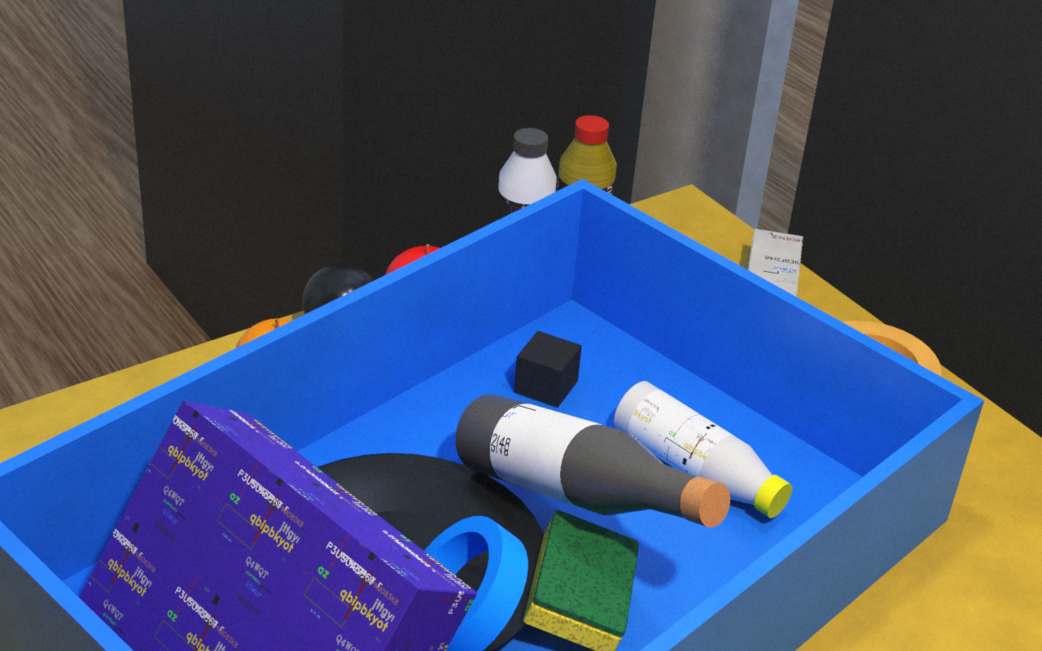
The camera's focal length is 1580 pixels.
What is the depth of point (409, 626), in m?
0.900
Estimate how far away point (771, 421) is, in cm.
129.9
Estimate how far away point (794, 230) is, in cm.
175.3
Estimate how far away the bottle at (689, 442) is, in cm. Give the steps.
Real size ~ 15.3 cm
Endpoints: (621, 400), (787, 503)
Size in the image = sqrt((787 - 621)**2 + (503 - 400)**2) = 195 px
Distance = focal length * real size / size in the image = 1580 * 15.3 / 195 = 124.0 cm
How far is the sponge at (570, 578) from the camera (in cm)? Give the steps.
Real size ~ 6.9 cm
Endpoints: (536, 570), (631, 593)
Size in the image = sqrt((631 - 536)**2 + (593 - 570)**2) = 98 px
Distance = focal length * real size / size in the image = 1580 * 6.9 / 98 = 111.2 cm
